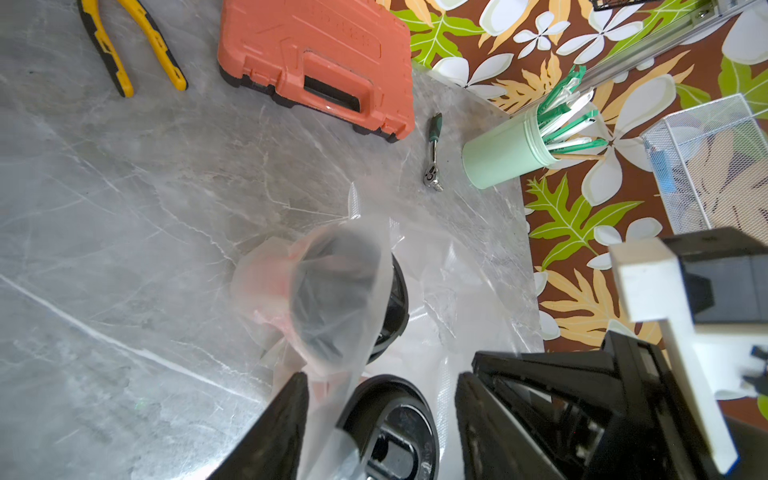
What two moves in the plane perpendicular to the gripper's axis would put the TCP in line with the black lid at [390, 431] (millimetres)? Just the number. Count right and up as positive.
(5, -93)
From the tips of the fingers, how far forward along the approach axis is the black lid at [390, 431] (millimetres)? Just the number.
39
